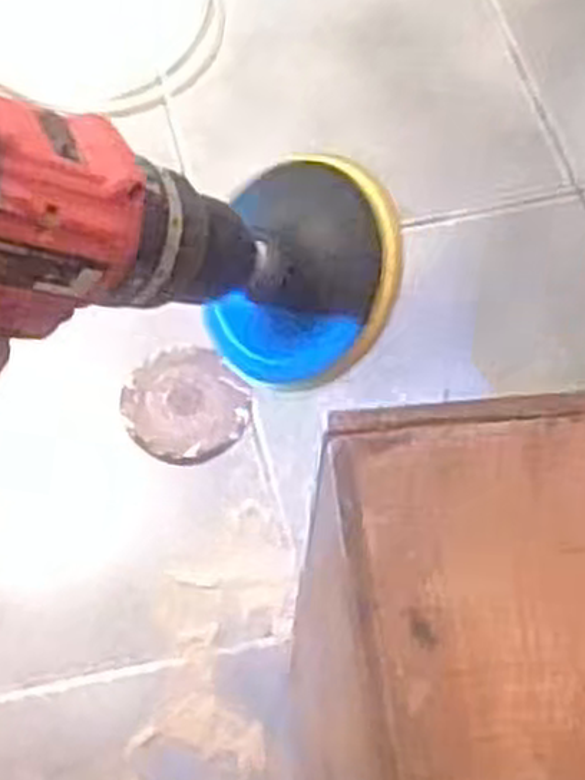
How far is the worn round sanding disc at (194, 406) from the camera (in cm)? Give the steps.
Edge pixels: (119, 406), (252, 406)
True span ≈ 9.8 cm
Span in pixels = 252 - 119 = 133 px
Focal length ≈ 1100 px
Depth = focal length · true span / span in pixels = 1100 · 9.8 / 133 = 81.1 cm
